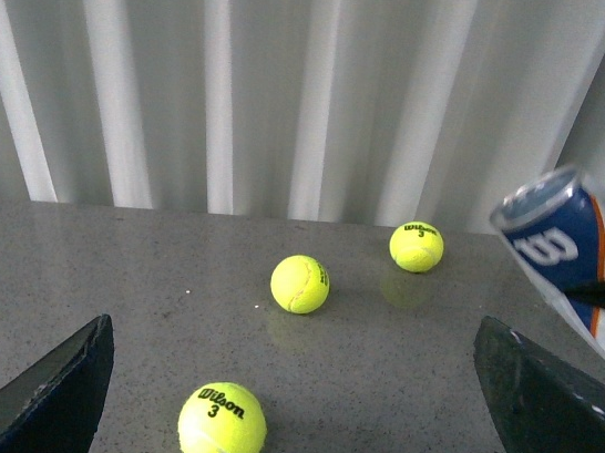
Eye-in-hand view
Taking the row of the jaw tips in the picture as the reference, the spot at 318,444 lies below it.
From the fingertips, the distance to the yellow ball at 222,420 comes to 9.8 in.
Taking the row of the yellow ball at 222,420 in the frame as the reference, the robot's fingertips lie above it.
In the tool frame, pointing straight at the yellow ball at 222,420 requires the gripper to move down.
